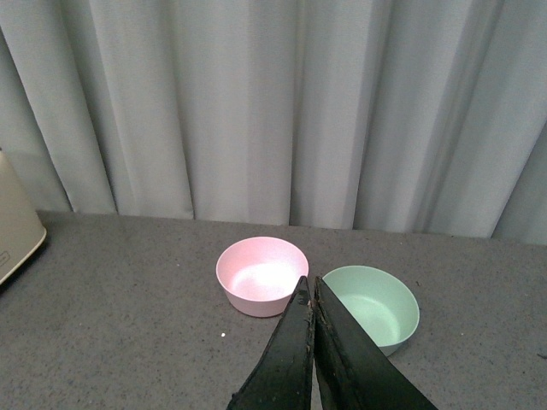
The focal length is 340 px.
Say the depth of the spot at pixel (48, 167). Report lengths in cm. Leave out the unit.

57.0

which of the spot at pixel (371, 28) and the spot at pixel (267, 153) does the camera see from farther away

spot at pixel (267, 153)

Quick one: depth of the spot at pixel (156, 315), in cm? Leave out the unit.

42.8

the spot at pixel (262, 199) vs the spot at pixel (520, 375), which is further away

spot at pixel (262, 199)

